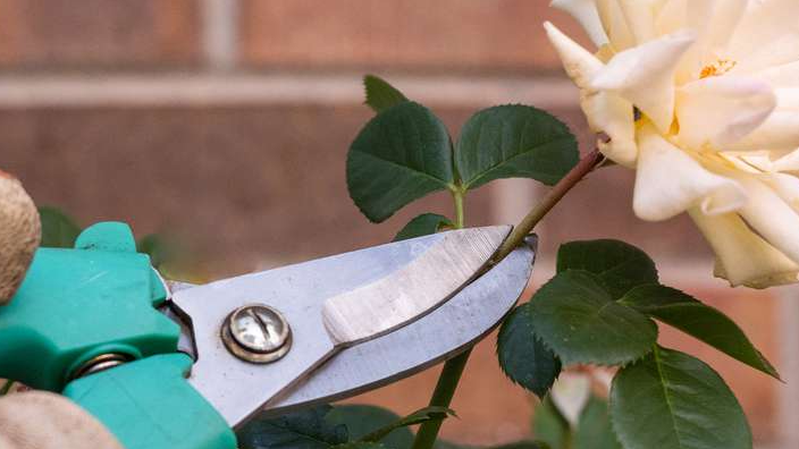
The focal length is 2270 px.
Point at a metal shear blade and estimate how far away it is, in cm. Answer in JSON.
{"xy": [345, 320], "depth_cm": 44.8}
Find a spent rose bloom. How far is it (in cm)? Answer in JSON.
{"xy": [723, 84], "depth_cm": 40.7}
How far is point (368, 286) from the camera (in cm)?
45.1
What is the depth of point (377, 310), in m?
0.45
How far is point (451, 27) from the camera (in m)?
0.81
